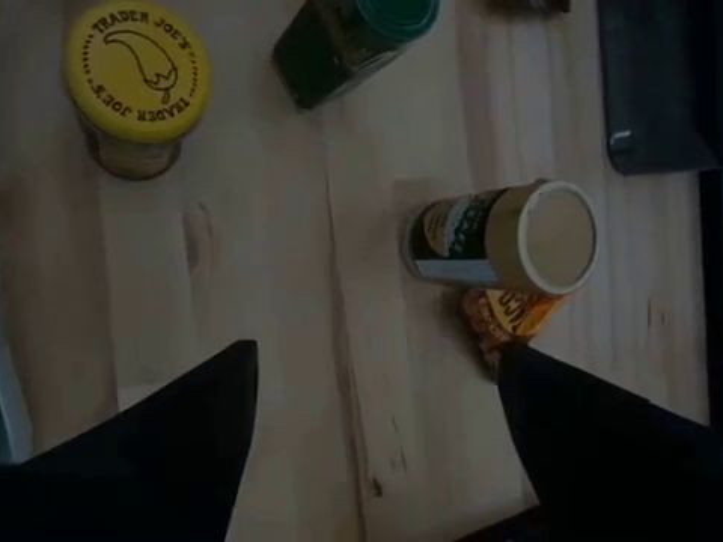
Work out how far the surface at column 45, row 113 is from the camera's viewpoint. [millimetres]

243 millimetres

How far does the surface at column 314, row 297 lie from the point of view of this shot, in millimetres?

311 millimetres

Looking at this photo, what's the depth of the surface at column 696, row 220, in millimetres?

485 millimetres

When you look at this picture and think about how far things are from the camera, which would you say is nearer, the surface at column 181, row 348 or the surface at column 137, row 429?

the surface at column 137, row 429

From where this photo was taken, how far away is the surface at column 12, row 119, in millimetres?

237 millimetres

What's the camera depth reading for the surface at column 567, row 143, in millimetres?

405 millimetres

